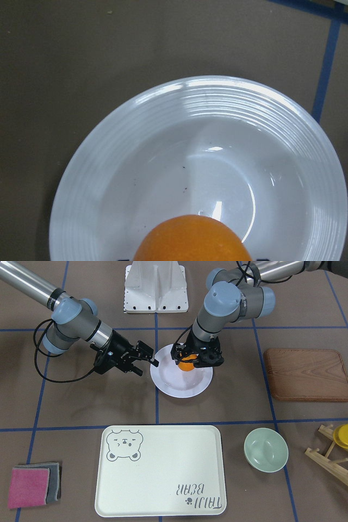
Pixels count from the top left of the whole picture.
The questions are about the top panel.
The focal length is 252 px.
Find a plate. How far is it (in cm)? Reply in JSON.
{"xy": [217, 98], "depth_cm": 17.3}
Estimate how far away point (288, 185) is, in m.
0.202
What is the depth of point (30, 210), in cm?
18.8
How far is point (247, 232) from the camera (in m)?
0.216
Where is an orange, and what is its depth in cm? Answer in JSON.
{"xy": [192, 239], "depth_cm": 13.2}
